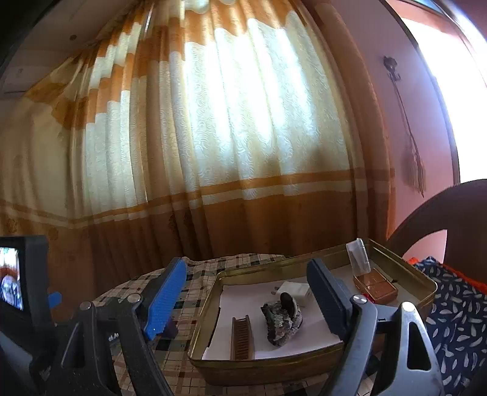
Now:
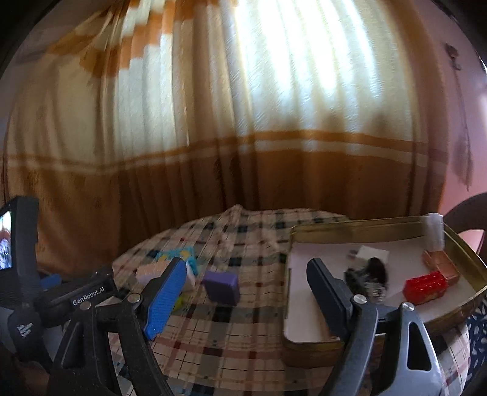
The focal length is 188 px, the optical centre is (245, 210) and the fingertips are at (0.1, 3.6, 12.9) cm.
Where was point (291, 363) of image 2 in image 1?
[210, 381]
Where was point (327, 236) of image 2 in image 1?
[255, 277]
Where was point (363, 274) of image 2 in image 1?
[275, 307]
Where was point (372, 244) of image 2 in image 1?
[297, 278]
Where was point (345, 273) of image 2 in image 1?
[261, 308]
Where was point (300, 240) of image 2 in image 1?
[228, 283]
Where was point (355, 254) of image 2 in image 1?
[277, 290]
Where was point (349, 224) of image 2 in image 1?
[279, 263]
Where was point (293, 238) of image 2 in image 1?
[221, 282]
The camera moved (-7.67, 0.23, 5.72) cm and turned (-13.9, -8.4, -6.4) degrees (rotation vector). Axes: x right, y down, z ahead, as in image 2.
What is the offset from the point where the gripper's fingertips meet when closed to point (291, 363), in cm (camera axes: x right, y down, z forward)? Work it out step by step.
Match in image 1: (210, 381)
Lens distortion: too large to triangulate
Depth ≈ 12.3 cm
Right of the camera ≈ 4.1 cm
Down from the camera ≈ 13.8 cm
From the fingertips = (right, down, depth) − fingertips = (4.1, 13.8, 12.3) − (0.1, 3.6, 12.9) = (4.0, 10.2, -0.6) cm
Between the fingers? no
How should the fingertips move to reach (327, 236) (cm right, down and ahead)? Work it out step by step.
Match in image 1: (255, 277)
Lens distortion: too large to triangulate
Depth ≈ 27.9 cm
Right of the camera ≈ 13.1 cm
Down from the camera ≈ 4.2 cm
From the fingertips = (right, down, depth) − fingertips = (13.1, 4.2, 27.9) − (0.1, 3.6, 12.9) = (13.0, 0.6, 15.0) cm
Between the fingers? no
